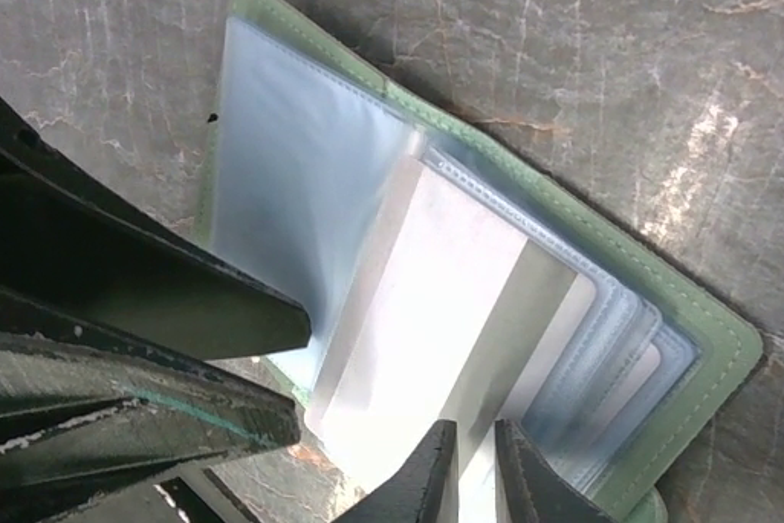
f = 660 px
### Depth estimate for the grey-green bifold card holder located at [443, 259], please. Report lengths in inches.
6.0 inches or so.

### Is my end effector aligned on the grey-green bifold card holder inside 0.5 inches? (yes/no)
No.

